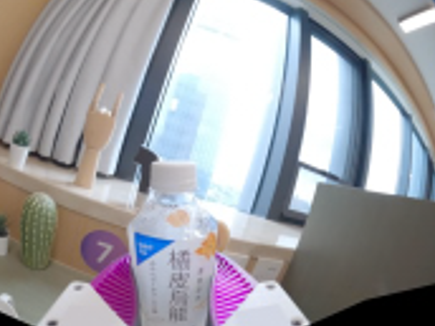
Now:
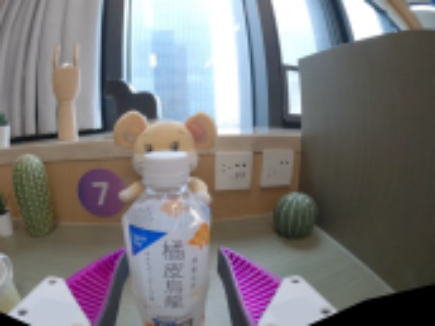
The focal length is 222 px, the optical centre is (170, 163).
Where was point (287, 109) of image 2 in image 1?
[288, 205]
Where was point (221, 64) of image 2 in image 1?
[242, 144]
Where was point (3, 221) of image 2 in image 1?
[1, 242]
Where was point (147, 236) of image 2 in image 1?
moved
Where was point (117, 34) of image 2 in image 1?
[157, 83]
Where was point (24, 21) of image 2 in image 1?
[73, 32]
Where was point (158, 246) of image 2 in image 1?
moved
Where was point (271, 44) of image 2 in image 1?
[295, 138]
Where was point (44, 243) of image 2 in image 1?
[37, 279]
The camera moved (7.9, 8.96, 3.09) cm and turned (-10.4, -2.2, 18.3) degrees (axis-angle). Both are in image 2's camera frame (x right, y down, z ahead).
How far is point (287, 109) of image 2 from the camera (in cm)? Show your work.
Same point in image 1: (288, 205)
Lens distortion: too large to triangulate
Estimated depth ≈ 100.5 cm
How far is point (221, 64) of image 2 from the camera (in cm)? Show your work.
Same point in image 1: (242, 144)
Lens distortion: too large to triangulate
Estimated depth ≈ 105.8 cm
